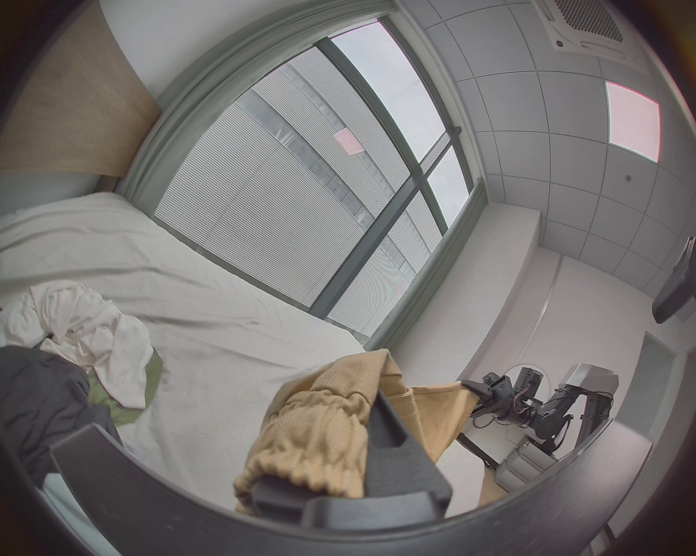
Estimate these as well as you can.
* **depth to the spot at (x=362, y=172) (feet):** 4.5
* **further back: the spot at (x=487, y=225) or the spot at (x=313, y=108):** spot at (x=487, y=225)
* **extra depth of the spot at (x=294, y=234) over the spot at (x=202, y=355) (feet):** 2.9
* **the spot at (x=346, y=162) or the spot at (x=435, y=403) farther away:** spot at (x=346, y=162)
